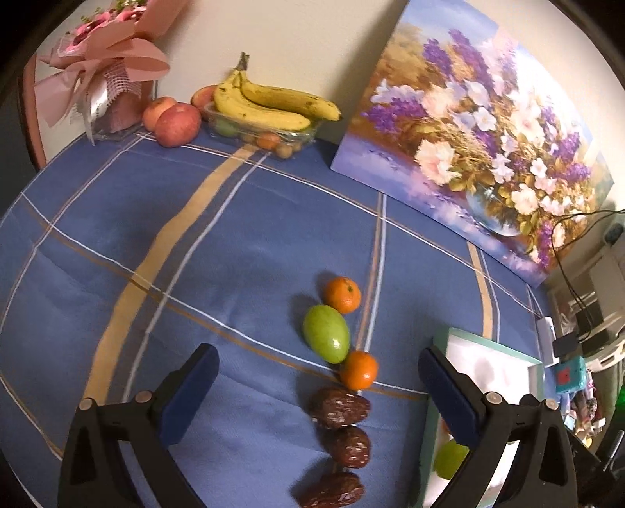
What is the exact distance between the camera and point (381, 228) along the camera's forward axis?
0.320 meters

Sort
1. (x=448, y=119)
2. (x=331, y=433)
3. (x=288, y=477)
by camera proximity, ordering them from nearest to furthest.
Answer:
1. (x=288, y=477)
2. (x=331, y=433)
3. (x=448, y=119)

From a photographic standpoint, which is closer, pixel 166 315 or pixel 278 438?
pixel 278 438

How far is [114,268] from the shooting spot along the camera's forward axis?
18.2cm

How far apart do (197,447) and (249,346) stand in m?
0.102

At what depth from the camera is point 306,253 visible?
0.262 meters

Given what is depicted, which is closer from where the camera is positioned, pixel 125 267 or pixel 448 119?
pixel 125 267

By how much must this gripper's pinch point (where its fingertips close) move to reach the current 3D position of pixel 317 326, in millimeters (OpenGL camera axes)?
(1, -8, -65)

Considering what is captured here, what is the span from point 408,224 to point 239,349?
0.986 feet

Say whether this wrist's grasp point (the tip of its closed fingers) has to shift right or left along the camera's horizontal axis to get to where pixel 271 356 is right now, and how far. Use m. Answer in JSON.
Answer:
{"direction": "left", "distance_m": 0.039}

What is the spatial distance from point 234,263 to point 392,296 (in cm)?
17.8

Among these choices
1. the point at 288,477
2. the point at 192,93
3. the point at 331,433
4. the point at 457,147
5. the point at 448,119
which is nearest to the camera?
the point at 288,477

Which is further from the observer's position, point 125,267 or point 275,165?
point 275,165

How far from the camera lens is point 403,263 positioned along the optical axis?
0.300 meters

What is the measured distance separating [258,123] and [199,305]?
10.51 inches

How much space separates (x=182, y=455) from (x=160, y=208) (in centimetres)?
25.9

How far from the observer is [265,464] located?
147mm

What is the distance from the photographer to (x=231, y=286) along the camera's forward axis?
0.217 meters

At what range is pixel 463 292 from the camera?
31.0 cm

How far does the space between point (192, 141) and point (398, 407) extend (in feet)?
1.526

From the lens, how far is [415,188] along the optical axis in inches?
14.00

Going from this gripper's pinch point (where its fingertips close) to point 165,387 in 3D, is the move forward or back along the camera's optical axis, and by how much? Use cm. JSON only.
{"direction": "back", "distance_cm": 6.5}

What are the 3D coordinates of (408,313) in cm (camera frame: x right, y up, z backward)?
(10.9, -4.5, -26.4)

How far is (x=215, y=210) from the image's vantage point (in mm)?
254

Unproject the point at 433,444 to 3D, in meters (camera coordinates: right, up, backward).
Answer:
(0.113, -0.163, -0.167)

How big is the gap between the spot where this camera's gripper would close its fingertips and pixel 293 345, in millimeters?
85

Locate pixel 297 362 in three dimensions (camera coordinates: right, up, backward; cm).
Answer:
(-1.6, -7.8, -20.2)
